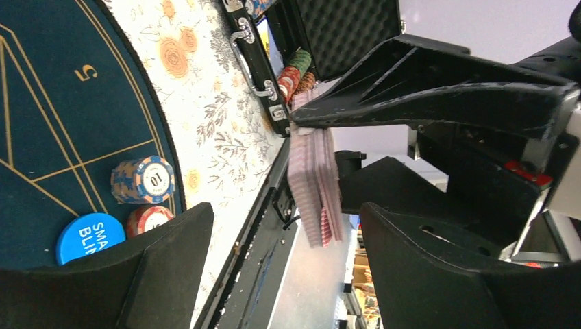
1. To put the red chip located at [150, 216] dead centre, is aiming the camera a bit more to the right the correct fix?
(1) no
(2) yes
1
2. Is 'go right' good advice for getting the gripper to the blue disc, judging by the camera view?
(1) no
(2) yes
1
